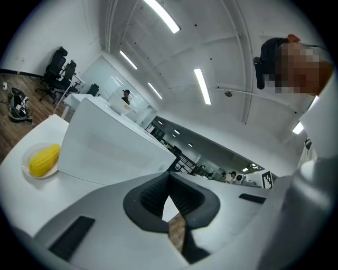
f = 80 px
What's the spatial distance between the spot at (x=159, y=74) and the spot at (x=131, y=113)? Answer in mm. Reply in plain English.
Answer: The distance of the spot at (x=159, y=74) from the spot at (x=131, y=113) is about 3008 millimetres.
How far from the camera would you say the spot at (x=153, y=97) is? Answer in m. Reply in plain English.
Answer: In this image, the depth of the spot at (x=153, y=97) is roughly 5.415 metres.
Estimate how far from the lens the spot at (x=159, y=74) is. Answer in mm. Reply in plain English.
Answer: From where the picture was taken, the spot at (x=159, y=74) is about 4013 millimetres away.
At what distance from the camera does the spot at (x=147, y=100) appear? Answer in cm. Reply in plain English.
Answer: The depth of the spot at (x=147, y=100) is 525.2 centimetres.
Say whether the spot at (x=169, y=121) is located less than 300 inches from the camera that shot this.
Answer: Yes
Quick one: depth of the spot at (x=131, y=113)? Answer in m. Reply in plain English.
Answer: The spot at (x=131, y=113) sits 4.933 metres from the camera.
